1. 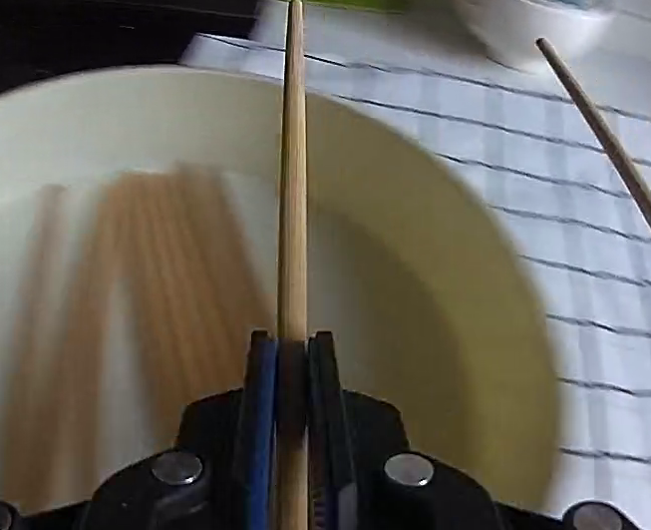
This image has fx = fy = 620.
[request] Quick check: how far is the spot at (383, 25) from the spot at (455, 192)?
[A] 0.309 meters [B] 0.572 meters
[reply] [A] 0.309 meters
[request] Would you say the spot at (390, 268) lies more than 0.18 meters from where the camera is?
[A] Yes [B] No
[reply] [A] Yes
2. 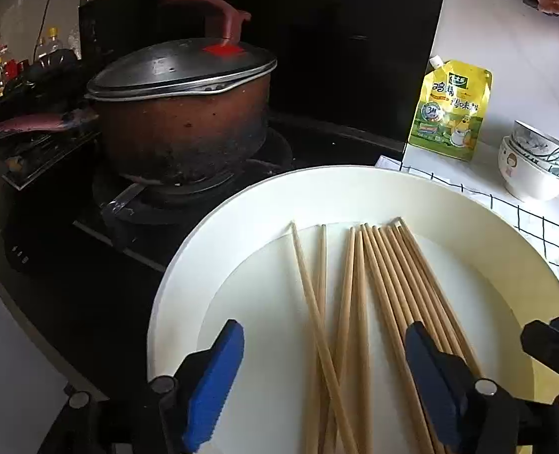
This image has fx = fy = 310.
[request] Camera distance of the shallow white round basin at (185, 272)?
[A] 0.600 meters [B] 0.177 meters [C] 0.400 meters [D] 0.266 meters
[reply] [B] 0.177 meters
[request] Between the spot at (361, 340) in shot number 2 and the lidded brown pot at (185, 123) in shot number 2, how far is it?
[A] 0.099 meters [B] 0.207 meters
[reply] [B] 0.207 meters
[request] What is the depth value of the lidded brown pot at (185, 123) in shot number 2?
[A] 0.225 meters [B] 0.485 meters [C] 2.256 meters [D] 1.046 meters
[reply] [A] 0.225 meters
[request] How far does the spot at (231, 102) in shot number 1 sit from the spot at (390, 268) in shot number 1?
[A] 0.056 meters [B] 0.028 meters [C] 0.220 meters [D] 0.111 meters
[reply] [D] 0.111 meters
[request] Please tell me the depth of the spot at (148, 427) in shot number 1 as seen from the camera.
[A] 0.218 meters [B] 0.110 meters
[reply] [A] 0.218 meters
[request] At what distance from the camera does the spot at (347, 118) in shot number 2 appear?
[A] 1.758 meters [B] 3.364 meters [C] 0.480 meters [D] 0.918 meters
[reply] [C] 0.480 meters
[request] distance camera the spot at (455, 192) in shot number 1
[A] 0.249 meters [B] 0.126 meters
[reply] [A] 0.249 meters
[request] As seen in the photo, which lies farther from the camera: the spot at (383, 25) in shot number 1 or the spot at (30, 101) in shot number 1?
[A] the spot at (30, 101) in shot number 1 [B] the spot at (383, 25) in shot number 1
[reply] [B] the spot at (383, 25) in shot number 1
